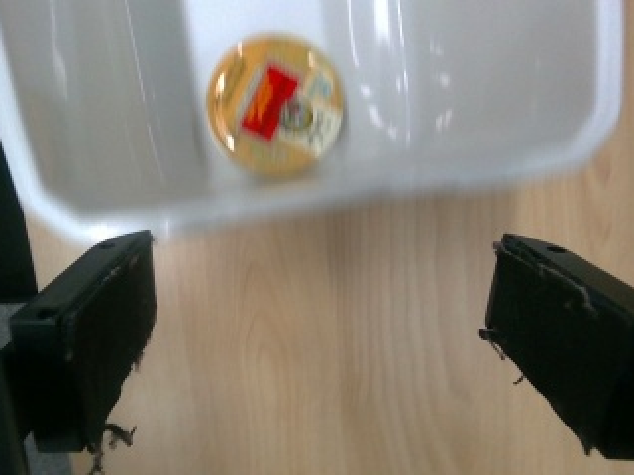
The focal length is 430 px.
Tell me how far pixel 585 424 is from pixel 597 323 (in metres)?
0.018

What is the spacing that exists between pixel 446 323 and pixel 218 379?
0.147 meters

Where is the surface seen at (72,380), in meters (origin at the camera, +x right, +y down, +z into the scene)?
(-0.037, 0.022, 0.062)

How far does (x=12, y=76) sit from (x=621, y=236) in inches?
14.57

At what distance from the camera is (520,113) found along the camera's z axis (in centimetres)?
26.9

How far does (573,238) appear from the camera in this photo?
287mm

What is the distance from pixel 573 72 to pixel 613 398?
25.9 cm

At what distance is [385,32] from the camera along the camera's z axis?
0.249 m

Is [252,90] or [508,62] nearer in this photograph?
[252,90]

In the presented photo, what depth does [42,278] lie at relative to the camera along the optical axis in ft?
0.765

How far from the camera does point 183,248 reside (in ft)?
0.809

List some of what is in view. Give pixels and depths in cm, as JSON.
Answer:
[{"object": "tin", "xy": [276, 105], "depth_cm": 22.5}]

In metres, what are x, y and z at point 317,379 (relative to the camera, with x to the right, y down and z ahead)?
(0.000, 0.089, 0.272)

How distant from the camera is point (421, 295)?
275mm

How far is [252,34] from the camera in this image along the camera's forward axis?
0.237 metres

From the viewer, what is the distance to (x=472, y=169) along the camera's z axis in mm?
268

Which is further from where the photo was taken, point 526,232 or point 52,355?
point 526,232
